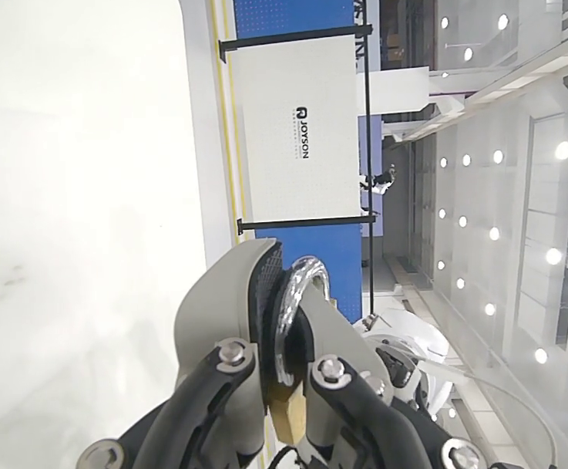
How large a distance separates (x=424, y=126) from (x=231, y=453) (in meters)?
7.90

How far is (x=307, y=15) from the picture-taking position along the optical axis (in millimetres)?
2895

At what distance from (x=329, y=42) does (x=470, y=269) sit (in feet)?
18.22

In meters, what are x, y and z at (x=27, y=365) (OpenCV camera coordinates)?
(-0.192, 0.096, 0.263)

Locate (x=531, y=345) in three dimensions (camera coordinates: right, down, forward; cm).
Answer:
(378.3, 167.9, 529.5)

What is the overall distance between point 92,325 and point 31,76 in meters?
0.21

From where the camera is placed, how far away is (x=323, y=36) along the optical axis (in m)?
2.91

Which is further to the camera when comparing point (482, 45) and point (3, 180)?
point (482, 45)

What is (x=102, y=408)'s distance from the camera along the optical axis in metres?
0.35

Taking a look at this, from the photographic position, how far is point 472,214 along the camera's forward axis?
6870 millimetres

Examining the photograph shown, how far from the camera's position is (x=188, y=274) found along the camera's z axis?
0.58 m

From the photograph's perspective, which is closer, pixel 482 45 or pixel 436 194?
pixel 482 45

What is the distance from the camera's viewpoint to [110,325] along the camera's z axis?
14.54 inches

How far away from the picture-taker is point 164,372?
1.588ft

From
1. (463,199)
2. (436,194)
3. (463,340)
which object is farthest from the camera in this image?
(436,194)

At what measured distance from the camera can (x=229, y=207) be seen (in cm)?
321.3

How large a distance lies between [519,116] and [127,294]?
6672mm

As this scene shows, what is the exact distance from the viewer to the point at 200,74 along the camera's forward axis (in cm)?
267.4

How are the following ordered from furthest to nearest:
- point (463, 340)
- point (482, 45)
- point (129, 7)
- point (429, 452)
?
1. point (463, 340)
2. point (482, 45)
3. point (129, 7)
4. point (429, 452)

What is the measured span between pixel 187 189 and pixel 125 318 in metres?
0.25

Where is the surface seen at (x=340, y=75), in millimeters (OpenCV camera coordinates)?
(431, -1203, 2947)

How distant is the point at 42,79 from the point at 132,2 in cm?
20.0

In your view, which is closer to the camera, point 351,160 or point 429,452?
point 429,452
